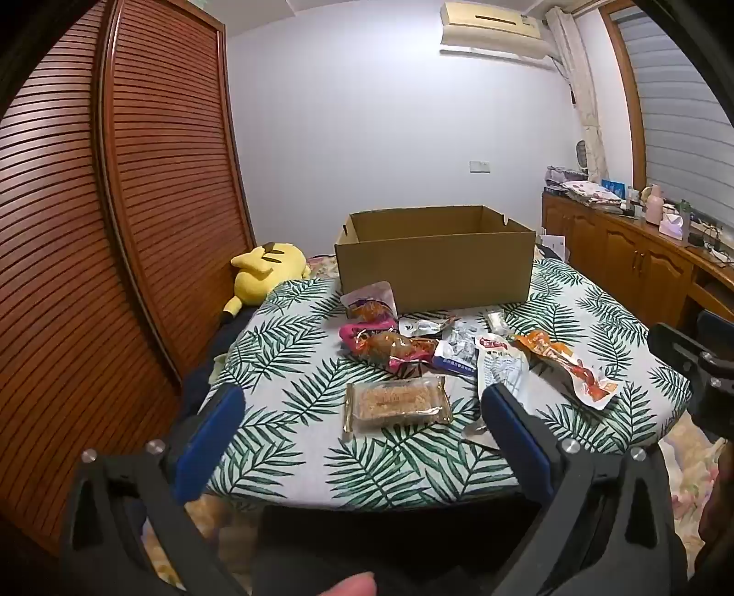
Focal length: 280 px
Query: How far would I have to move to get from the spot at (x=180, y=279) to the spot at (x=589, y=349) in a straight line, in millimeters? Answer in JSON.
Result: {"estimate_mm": 1011}
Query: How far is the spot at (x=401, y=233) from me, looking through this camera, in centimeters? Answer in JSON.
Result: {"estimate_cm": 61.2}
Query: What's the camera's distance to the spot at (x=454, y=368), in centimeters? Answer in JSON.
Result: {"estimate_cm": 31.1}
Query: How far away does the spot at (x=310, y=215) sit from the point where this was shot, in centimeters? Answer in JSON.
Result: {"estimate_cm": 218.1}
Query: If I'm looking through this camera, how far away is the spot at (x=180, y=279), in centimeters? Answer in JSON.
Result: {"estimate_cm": 74.9}
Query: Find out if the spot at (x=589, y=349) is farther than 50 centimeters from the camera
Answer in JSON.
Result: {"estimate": false}
